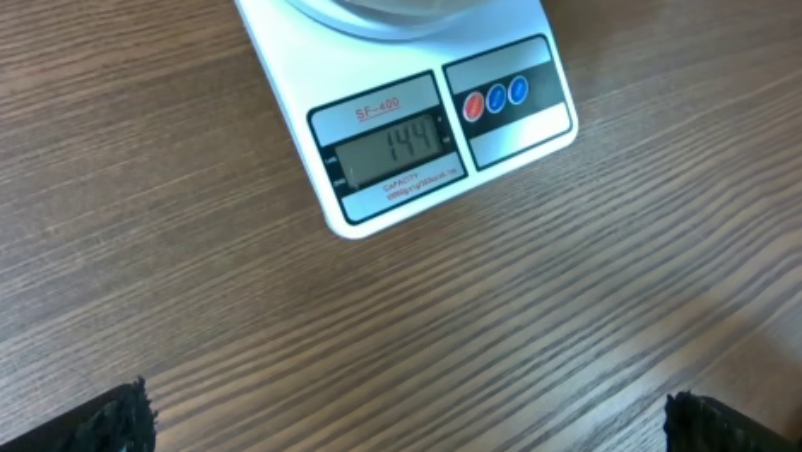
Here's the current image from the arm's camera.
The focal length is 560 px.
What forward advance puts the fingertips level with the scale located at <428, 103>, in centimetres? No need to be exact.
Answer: 19
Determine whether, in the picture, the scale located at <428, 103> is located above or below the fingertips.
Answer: above
